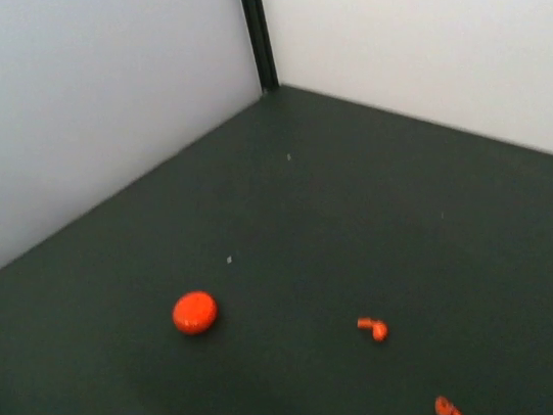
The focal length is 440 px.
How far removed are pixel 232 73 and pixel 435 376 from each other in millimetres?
706

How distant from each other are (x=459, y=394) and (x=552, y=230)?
24.7 centimetres

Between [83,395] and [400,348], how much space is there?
331 millimetres

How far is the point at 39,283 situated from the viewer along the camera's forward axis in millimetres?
611

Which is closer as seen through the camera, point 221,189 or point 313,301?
point 313,301

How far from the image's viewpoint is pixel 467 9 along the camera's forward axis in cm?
60.4

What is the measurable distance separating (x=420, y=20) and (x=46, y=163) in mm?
622

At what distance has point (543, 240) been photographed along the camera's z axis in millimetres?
502

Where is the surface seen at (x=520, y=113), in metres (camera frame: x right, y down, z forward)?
(0.363, -0.139, 0.640)

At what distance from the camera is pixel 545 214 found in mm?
532

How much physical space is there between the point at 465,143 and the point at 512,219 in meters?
0.176

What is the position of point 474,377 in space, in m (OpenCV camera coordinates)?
(0.183, 0.157, 0.398)

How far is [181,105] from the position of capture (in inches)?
33.50

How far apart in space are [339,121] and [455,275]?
15.11 inches

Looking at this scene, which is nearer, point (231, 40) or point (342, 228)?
point (342, 228)

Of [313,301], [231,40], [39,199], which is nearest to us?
[313,301]

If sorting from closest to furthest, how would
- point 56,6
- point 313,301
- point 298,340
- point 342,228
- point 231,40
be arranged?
point 298,340 → point 313,301 → point 342,228 → point 56,6 → point 231,40

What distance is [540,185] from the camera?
1.876 ft

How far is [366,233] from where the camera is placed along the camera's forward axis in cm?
56.2

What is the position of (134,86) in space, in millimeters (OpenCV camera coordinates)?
(-243, -208, 769)

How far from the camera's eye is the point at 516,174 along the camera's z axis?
23.49 inches

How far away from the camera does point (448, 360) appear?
1.362ft

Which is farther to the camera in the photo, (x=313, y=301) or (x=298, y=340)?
(x=313, y=301)
